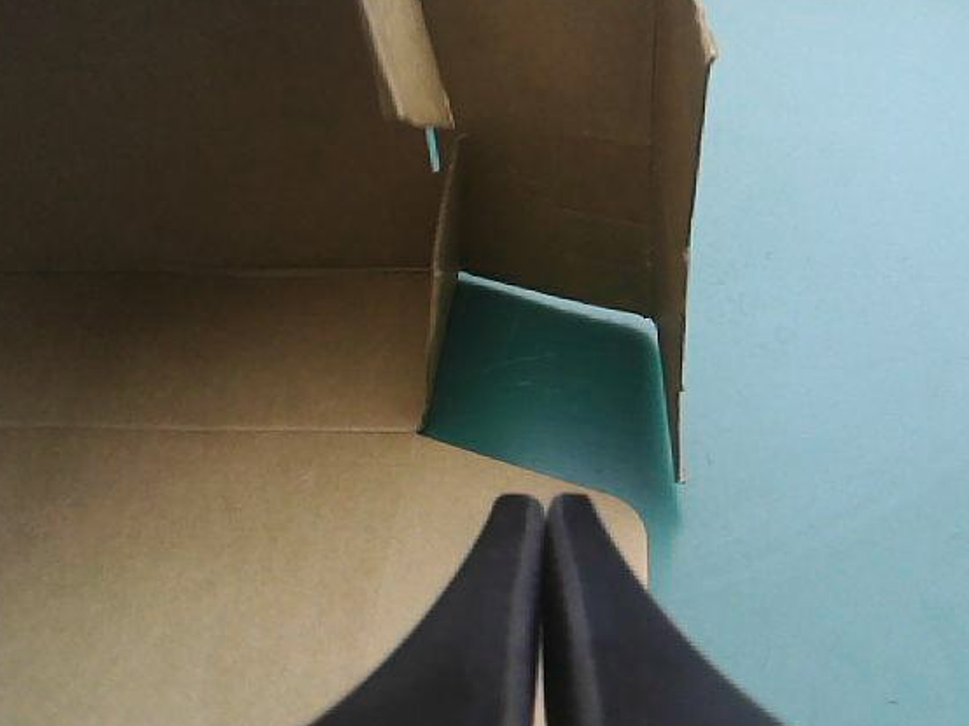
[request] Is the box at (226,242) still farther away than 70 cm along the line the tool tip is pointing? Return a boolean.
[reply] False
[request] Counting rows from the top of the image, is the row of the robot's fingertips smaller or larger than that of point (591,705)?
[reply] Smaller
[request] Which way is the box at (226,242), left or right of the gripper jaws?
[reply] Left
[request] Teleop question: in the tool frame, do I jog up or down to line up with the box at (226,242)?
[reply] Down
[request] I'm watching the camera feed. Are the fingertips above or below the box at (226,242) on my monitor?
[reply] Below
